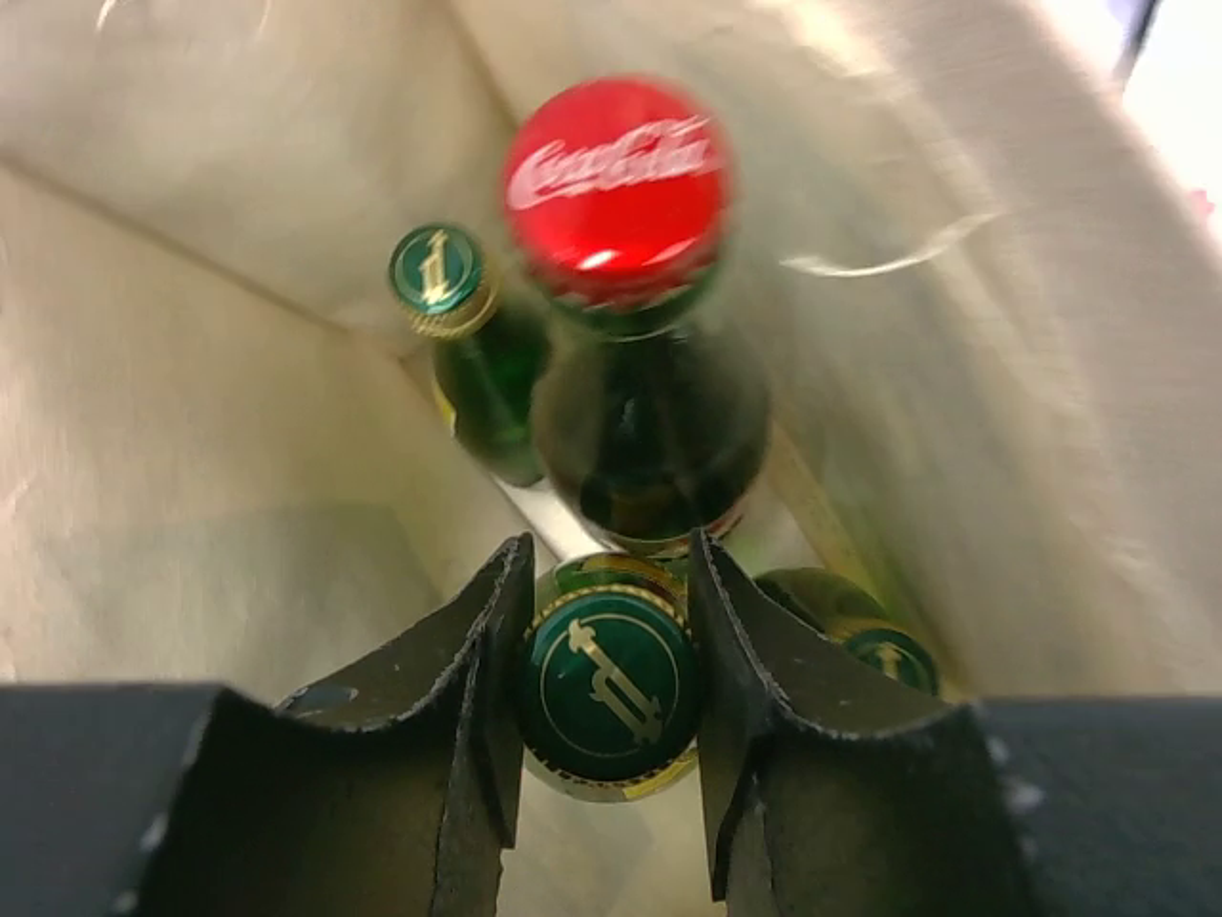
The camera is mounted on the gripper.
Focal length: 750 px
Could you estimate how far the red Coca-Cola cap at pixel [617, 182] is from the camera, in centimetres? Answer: Around 8.4 cm.
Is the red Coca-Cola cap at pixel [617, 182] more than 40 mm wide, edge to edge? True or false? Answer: False.
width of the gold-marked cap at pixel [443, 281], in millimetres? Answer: Around 24 mm.
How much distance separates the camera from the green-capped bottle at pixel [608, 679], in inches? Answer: Around 4.4 in.
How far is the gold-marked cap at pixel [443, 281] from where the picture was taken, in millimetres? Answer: Around 187 mm.
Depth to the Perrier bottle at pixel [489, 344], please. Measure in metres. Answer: Around 0.216 m.
